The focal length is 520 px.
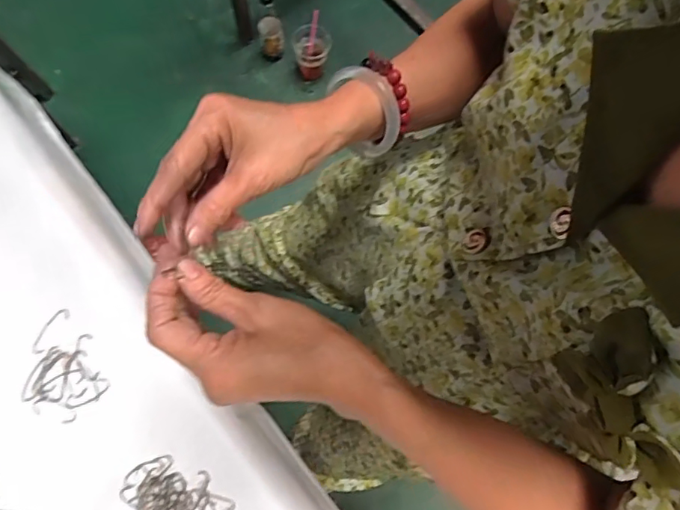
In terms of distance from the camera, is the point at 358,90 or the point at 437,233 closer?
the point at 358,90

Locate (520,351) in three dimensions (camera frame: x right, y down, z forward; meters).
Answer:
(0.113, 0.060, 0.331)

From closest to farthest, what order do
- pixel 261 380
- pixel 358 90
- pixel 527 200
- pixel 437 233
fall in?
pixel 261 380 < pixel 527 200 < pixel 358 90 < pixel 437 233

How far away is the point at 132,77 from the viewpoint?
4.400 feet

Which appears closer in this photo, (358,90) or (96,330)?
(358,90)

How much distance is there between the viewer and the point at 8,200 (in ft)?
1.517

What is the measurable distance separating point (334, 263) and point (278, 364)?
13.62 inches

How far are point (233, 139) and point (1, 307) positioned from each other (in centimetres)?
29.5

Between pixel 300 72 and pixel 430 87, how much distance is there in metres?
1.090

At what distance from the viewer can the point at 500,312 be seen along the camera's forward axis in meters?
0.341

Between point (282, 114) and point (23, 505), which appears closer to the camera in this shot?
point (282, 114)

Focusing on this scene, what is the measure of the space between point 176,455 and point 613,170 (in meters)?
0.374

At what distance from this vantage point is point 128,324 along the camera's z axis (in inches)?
17.55

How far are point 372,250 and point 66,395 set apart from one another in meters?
0.295

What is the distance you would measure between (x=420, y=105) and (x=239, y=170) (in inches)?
6.05

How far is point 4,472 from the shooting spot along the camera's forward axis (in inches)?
16.24

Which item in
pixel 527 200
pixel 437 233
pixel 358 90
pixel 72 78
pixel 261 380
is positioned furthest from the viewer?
pixel 72 78

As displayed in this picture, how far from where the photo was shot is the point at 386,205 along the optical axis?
47.0 cm

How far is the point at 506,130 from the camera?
307 millimetres

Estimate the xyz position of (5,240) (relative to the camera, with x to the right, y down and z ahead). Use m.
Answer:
(-0.300, -0.013, 0.457)

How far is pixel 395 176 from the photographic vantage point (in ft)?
1.535

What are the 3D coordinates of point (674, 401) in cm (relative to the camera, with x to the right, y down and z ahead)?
(15.0, 6.6, 23.9)

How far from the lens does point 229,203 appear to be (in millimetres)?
304
